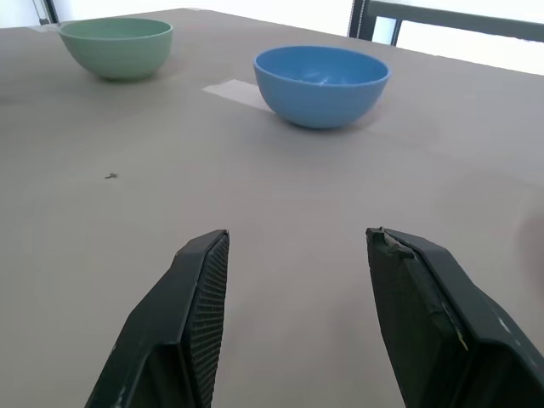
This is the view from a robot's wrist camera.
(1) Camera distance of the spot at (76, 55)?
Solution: 37.6 centimeters.
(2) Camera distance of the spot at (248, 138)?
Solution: 31.2 centimeters.
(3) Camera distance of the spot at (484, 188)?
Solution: 26.9 centimeters.
